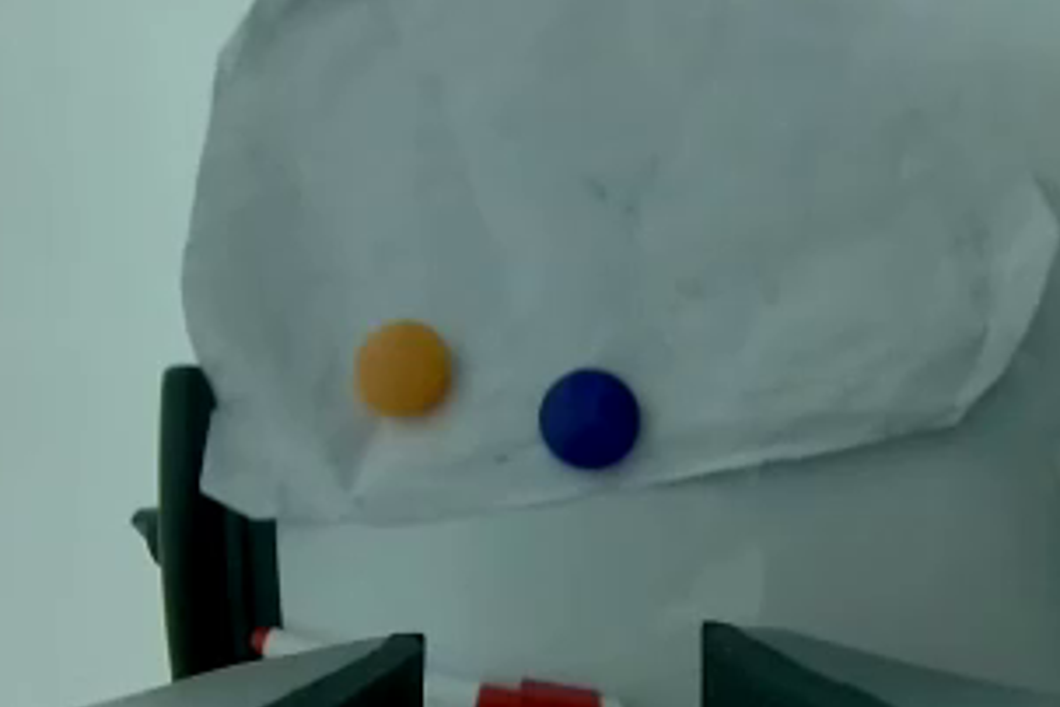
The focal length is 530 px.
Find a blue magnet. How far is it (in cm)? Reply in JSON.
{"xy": [589, 414], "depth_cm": 15.0}
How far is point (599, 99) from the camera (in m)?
0.166
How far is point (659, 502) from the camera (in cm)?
15.3
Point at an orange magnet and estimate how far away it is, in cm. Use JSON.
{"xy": [404, 369], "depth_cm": 15.8}
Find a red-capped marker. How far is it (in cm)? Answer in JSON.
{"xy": [540, 705], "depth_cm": 13.6}
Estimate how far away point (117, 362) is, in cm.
22.6
